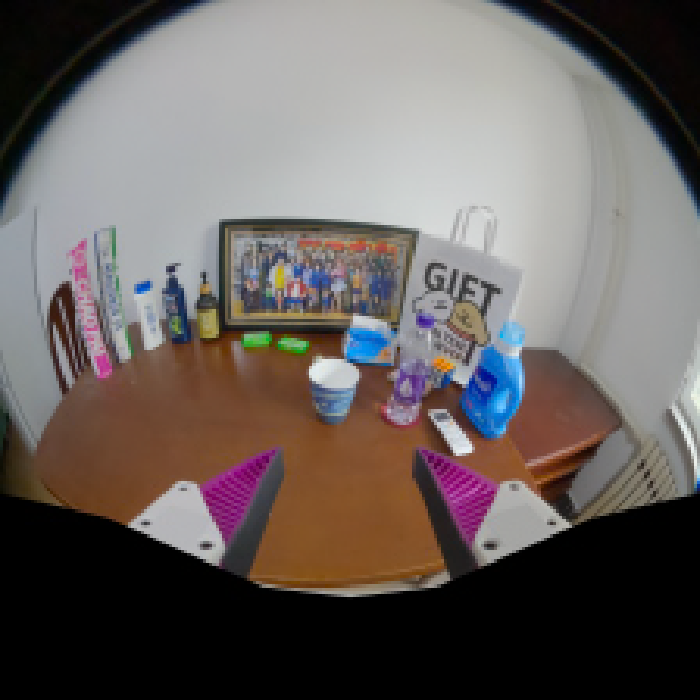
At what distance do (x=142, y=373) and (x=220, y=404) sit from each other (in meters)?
0.280

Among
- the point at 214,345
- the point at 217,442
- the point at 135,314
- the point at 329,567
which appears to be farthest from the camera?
the point at 135,314

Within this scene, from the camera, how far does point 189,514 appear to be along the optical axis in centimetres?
7.0

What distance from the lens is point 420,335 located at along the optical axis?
0.451 meters

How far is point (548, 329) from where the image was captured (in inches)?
42.46

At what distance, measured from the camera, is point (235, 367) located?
649 millimetres

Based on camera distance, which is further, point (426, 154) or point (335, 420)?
point (426, 154)

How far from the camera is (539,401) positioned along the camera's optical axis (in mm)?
754

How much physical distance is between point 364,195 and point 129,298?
2.980ft

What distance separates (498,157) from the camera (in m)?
0.682

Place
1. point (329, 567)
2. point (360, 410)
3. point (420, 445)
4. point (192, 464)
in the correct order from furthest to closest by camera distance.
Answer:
1. point (360, 410)
2. point (420, 445)
3. point (192, 464)
4. point (329, 567)

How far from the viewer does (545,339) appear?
3.626 feet

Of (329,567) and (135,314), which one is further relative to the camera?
(135,314)

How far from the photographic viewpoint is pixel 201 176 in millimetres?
614

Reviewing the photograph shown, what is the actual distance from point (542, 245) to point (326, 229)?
2.888 feet

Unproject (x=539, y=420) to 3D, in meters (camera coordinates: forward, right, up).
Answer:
(0.674, 0.579, -0.222)

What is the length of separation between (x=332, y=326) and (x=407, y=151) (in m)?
0.619

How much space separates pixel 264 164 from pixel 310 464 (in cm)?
79.4

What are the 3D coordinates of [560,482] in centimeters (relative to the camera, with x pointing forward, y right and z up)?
(72.1, 82.7, -53.1)

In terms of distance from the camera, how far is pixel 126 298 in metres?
0.741

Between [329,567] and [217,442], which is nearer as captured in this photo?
[329,567]

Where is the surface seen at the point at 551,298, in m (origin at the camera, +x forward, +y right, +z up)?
(0.996, 0.927, 0.232)

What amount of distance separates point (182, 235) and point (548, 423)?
1.302 metres
